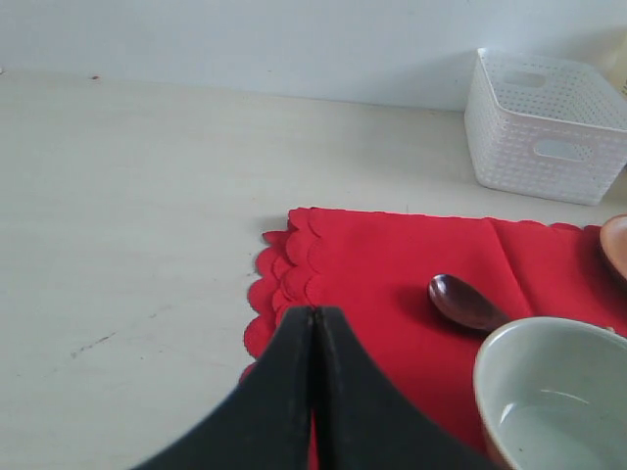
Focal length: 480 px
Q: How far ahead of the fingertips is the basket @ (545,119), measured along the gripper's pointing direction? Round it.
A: Around 35 centimeters forward.
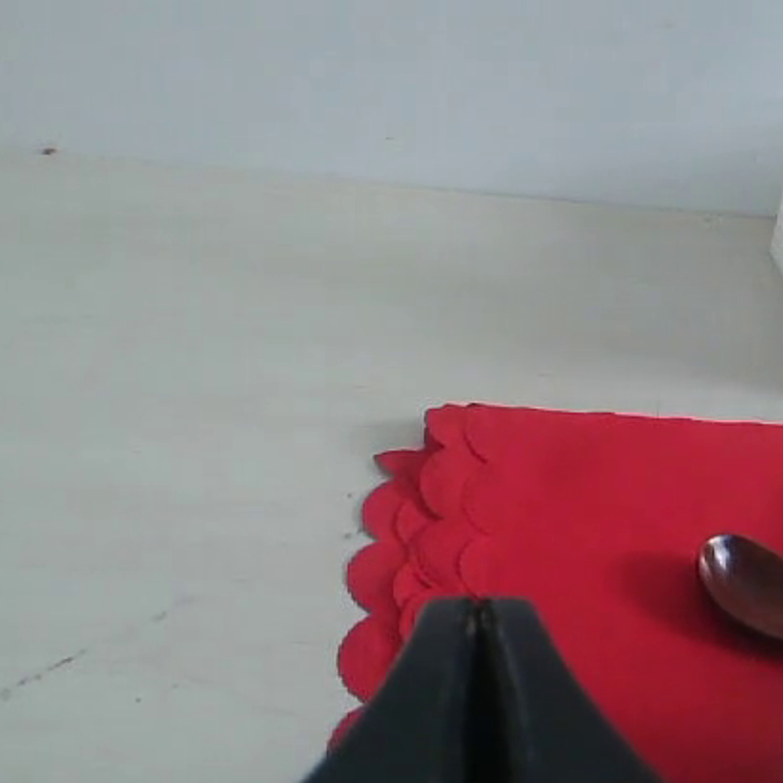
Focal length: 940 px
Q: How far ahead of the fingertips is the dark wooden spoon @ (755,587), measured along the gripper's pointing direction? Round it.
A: Around 21 centimeters forward.
